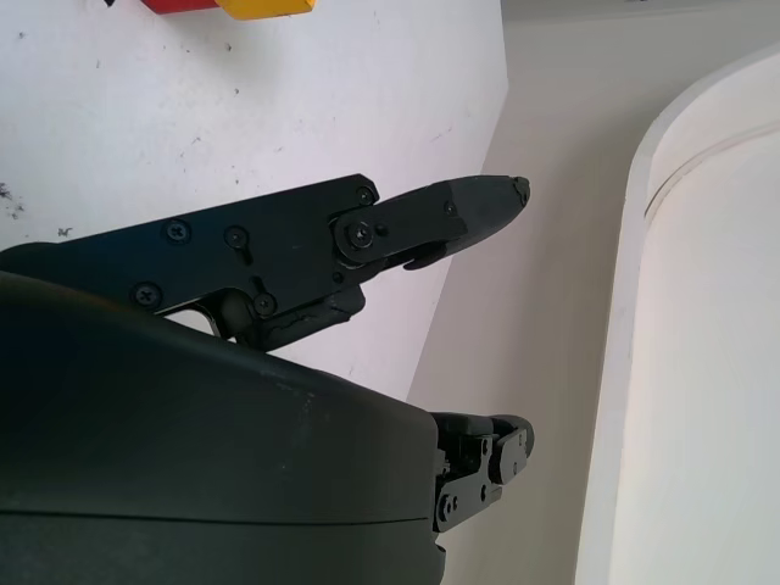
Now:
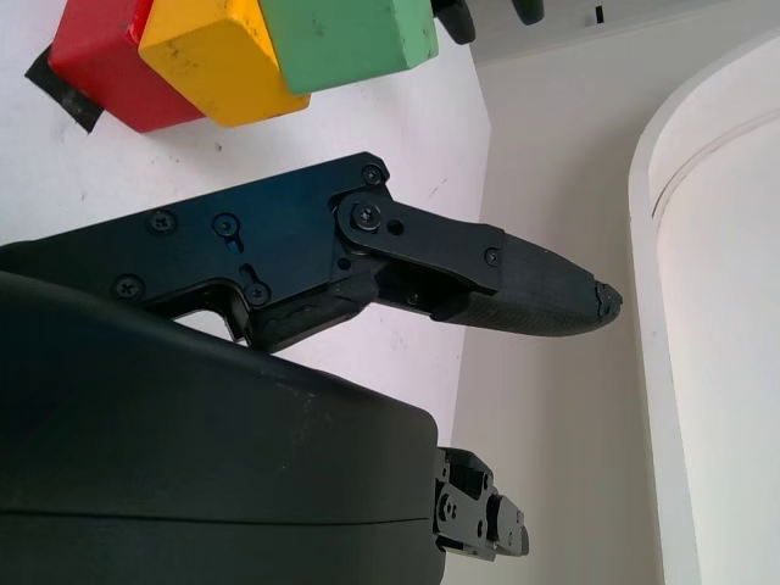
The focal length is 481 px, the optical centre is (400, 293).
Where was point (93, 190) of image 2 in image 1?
[106, 61]
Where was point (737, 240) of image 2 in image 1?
[724, 240]
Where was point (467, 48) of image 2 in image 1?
out of view
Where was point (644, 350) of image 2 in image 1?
[609, 324]
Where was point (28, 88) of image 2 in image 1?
out of view
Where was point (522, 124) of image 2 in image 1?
[543, 92]
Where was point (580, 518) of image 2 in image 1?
[523, 471]
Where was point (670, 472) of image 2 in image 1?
[608, 436]
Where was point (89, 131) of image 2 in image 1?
[110, 3]
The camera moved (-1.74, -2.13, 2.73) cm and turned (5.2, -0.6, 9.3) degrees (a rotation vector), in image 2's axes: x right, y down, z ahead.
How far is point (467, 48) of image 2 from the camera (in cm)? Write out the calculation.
Same point in image 1: out of view, so can't triangulate
Depth ≈ 83.7 cm
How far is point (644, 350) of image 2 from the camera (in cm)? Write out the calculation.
Same point in image 1: (609, 324)
Lens distortion: small
With the camera's turn undone = (609, 324) rotated by (-5.2, 0.6, -9.3) degrees = (622, 333)
Shift in x = 622 − 644 = -22 px
Pixels from centre = 622 − 400 = 222 px
Depth = (focal length × move right − pixels from centre × move ahead) / shift = (481 × (-1.74) − 222 × 2.73) / (-22) = (-836.94 − 606.06) / (-22) = -1443 / (-22) = 65.6 cm
